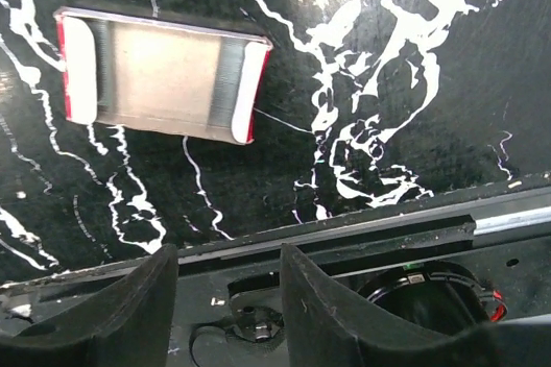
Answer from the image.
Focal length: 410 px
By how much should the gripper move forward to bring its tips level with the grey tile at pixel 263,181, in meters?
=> Approx. 0.043 m.
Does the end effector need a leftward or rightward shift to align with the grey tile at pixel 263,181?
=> Right.
